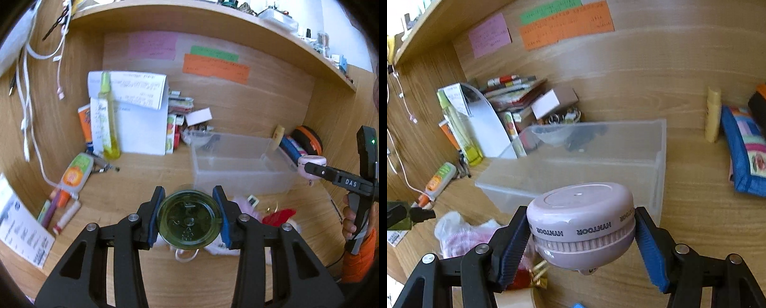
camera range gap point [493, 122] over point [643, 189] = 0.125m
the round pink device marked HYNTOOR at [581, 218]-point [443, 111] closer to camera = The round pink device marked HYNTOOR at [581, 218]
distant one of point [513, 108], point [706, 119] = Point [513, 108]
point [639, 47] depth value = 0.307m
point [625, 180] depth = 0.295m
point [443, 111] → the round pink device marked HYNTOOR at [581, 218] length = 0.465m
